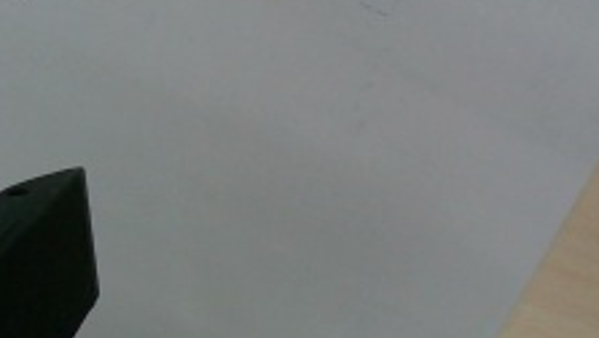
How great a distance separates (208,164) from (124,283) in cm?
9.5

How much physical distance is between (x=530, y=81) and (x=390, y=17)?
0.300ft

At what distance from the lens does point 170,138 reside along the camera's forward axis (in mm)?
357

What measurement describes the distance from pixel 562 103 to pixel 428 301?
14.6 centimetres

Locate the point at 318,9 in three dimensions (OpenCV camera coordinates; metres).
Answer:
(0.011, -0.094, 0.341)

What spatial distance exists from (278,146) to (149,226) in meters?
0.10

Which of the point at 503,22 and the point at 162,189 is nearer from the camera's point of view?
the point at 503,22

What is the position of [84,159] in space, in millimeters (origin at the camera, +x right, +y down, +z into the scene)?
(-133, -6, 362)

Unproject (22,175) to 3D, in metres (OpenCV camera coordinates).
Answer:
(-0.173, 0.004, 0.366)

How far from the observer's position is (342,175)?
35.6cm

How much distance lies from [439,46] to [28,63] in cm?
24.8

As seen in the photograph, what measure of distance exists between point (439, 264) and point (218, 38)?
0.19 m

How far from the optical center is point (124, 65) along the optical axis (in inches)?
13.83

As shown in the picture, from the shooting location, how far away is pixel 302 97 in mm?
350

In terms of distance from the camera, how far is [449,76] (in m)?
0.34

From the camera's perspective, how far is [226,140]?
1.168 ft

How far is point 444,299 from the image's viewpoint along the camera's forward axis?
0.37m

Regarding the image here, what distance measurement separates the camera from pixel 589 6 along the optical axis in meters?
0.34

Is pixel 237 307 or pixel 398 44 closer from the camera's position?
pixel 398 44

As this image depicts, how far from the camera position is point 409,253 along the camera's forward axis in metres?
0.36

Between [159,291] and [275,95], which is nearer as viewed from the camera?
[275,95]
